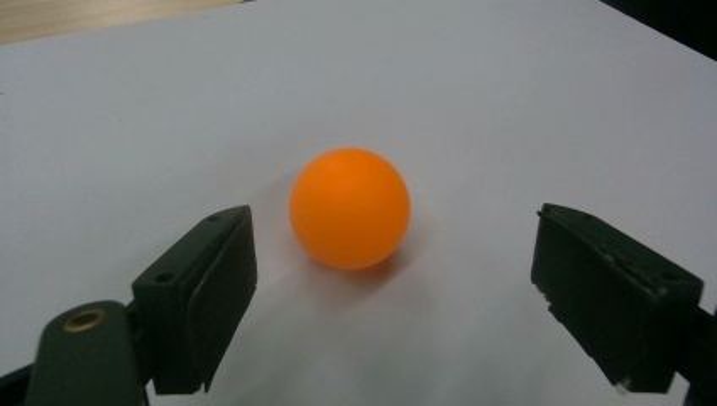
**Question:** depth from camera for the point at (286,153)
**Answer:** 16.0 cm.

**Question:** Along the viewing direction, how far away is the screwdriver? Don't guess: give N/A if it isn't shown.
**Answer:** N/A

**Question:** Guess how far the point at (352,173) is from the lens.
**Answer:** 10.9 cm.

**Question:** Any idea how far the point at (582,357) is from the orange ball at (350,208)? Don't guess: give N/A if it isn't shown.
**Answer:** 9.5 cm.

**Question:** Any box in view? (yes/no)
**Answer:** No.

